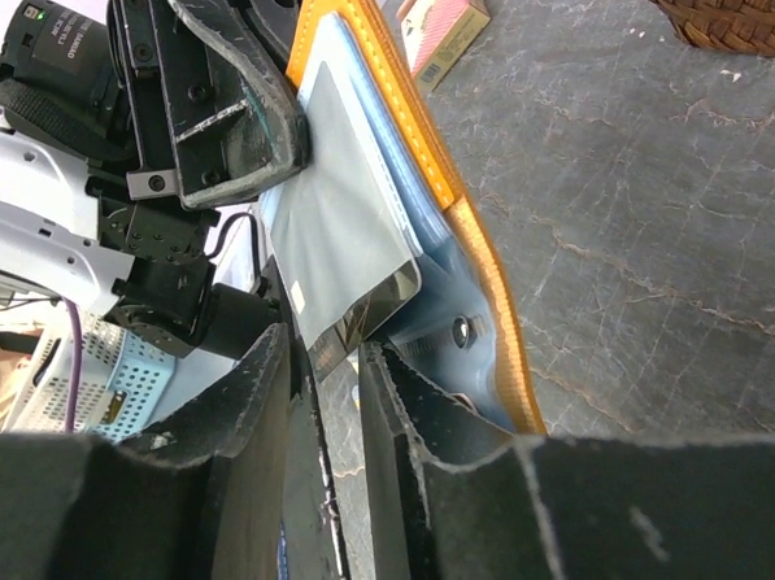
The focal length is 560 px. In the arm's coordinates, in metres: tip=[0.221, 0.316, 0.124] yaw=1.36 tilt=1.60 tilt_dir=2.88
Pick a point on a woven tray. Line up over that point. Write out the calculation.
Woven tray: at (758, 5)
Spot straight below the gripper: (323, 333)
Gap right in the image: about 0.113 m
Gap up in the image: about 0.082 m
Image right, in the arm's axes = (cos(yaw), sin(yaw)) = (cos(1.36), sin(1.36)) = (0.209, 0.978)
Image up, in the arm's axes = (-sin(yaw), cos(yaw)) = (-0.978, 0.209)
Move = gap right * image right + gap up * image up = 0.113 * (0.209, 0.978) + 0.082 * (-0.978, 0.209) = (-0.057, 0.128) m
Target = tip + move = (0.221, 0.316) + (-0.057, 0.128) = (0.164, 0.444) m
Distance to move = sqrt((-0.057)^2 + 0.128^2) = 0.140 m
Lined up before moving (within 0.02 m)? 0.140 >= 0.02, so no
